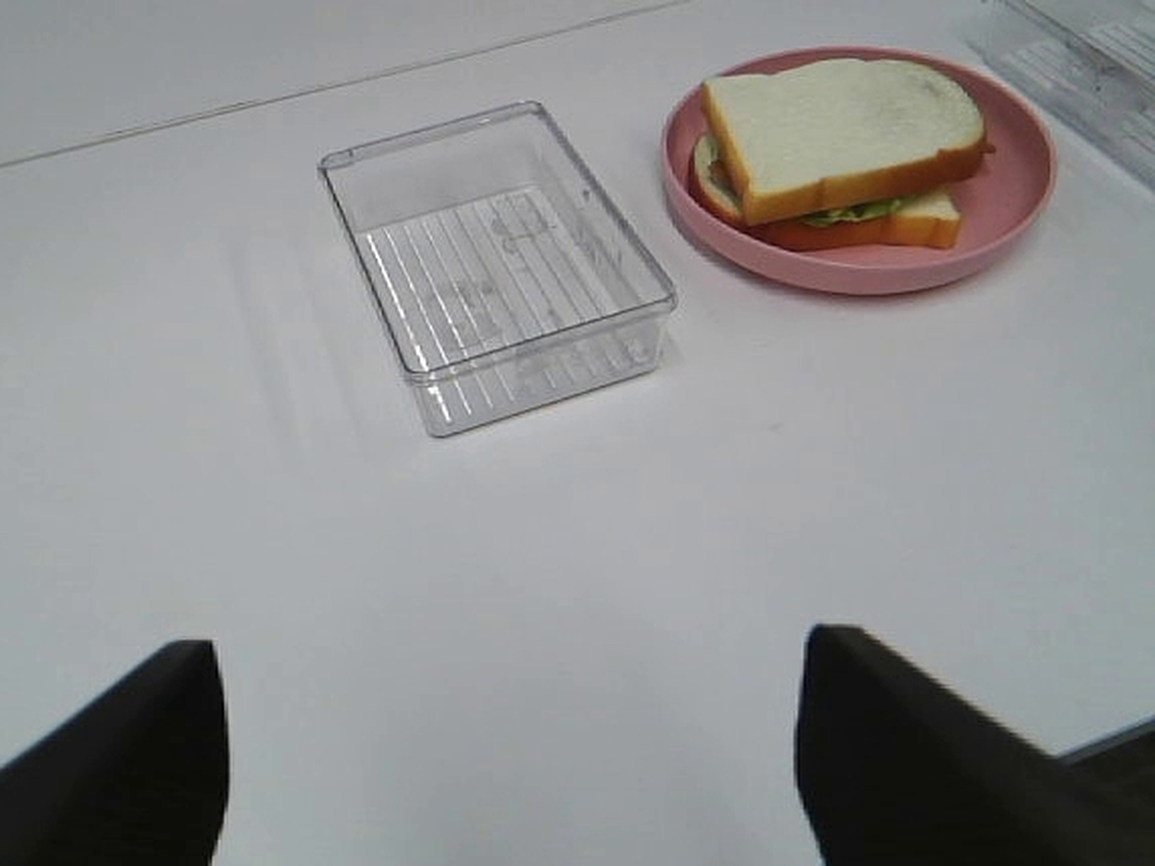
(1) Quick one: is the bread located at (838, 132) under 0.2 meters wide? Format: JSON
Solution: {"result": true}
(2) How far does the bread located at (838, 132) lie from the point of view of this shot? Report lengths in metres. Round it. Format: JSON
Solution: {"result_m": 0.52}
